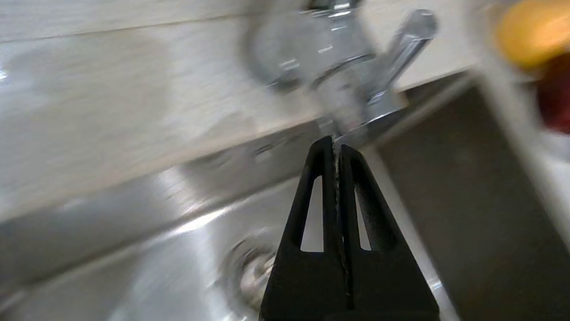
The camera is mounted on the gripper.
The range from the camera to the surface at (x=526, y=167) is 38 cm.
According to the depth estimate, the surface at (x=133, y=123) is 21 cm from the camera.
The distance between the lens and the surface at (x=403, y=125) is 50 cm.
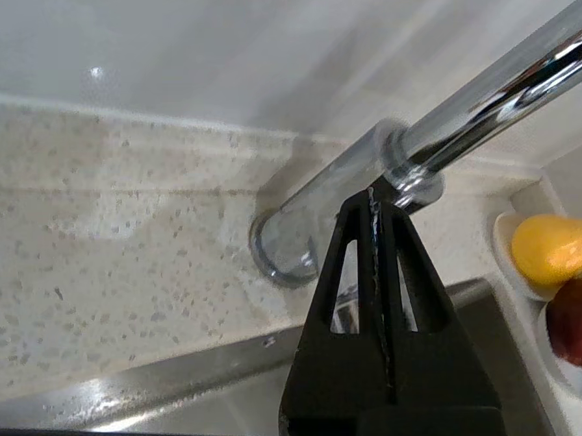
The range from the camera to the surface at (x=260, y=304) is 26 cm.
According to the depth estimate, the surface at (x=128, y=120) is 22 cm from the camera.
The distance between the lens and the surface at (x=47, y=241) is 21 cm.
